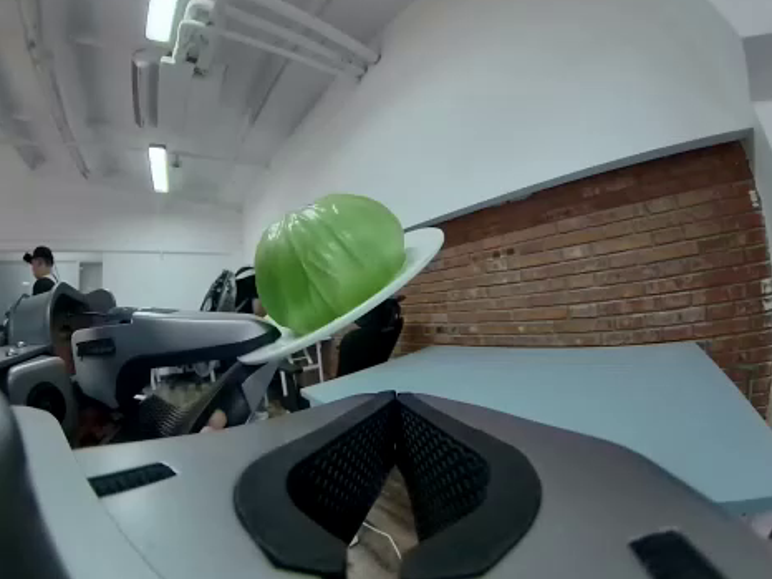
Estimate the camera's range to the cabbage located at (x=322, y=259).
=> Roughly 10.7 centimetres.
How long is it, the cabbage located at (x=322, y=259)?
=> Around 8.0 centimetres long.
